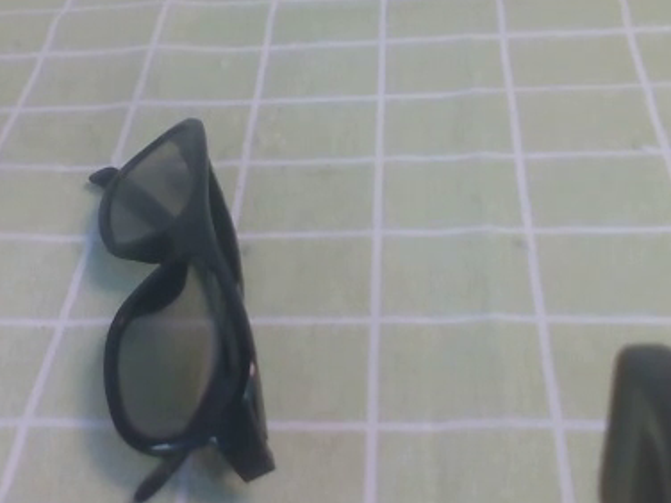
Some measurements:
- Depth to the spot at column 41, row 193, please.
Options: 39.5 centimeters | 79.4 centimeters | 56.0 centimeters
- 39.5 centimeters
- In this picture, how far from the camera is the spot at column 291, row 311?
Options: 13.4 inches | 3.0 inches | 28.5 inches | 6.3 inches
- 13.4 inches
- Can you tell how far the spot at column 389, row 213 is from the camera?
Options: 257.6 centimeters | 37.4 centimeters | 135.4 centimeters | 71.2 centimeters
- 37.4 centimeters
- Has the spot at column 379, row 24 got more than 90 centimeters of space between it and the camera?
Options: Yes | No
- No
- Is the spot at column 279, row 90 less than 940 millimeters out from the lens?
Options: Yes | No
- Yes
